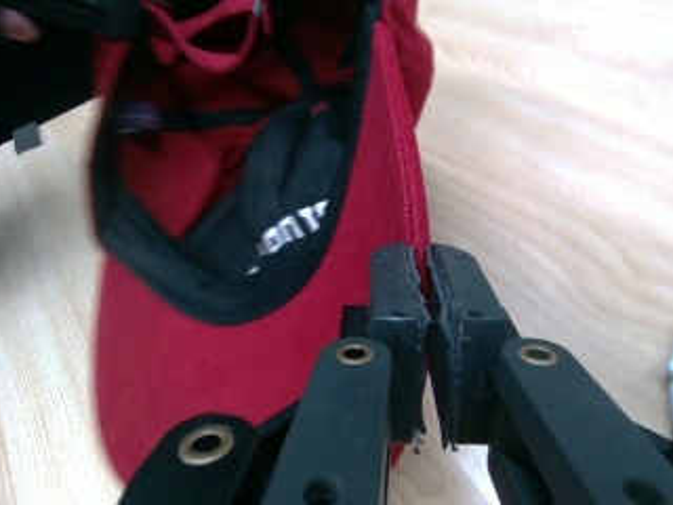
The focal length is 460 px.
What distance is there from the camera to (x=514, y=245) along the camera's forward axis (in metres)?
0.20

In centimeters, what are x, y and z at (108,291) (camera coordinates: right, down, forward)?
(-12.0, 2.1, 25.4)

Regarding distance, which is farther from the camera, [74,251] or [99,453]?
[74,251]

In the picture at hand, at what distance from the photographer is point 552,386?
60mm

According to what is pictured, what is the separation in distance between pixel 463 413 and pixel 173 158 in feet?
0.82

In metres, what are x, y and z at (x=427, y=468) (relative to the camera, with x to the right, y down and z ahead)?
(0.031, 0.073, 0.153)

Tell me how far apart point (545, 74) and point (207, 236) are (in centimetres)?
23.9

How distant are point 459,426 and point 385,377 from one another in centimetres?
2.3

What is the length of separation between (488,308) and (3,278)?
31.4cm

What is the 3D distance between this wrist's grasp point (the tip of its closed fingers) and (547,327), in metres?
0.09

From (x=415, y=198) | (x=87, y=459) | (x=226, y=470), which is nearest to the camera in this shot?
(x=226, y=470)

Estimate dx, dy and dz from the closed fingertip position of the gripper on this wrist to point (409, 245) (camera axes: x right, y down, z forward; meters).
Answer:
(-0.001, -0.008, 0.003)

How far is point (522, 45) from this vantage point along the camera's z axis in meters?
0.32

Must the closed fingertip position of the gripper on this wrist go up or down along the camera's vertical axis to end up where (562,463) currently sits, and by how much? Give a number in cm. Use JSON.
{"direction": "down", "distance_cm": 1.7}

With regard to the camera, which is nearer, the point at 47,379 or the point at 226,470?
the point at 226,470

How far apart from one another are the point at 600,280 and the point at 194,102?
244 mm

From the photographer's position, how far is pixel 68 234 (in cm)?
30.7

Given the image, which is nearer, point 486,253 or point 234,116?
point 486,253

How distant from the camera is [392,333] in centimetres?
7.7

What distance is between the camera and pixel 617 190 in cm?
21.0

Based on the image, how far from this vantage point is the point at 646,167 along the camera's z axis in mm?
215

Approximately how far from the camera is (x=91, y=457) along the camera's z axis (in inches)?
7.61

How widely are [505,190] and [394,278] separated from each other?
16.3cm

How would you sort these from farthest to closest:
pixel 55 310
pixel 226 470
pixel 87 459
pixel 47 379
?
pixel 55 310
pixel 47 379
pixel 87 459
pixel 226 470

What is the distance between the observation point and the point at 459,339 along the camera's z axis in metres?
0.07

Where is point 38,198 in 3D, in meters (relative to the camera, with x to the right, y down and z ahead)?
(-0.213, -0.039, 0.349)

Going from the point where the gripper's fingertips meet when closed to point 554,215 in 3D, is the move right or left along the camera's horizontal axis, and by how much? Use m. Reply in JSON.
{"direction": "right", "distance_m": 0.085}
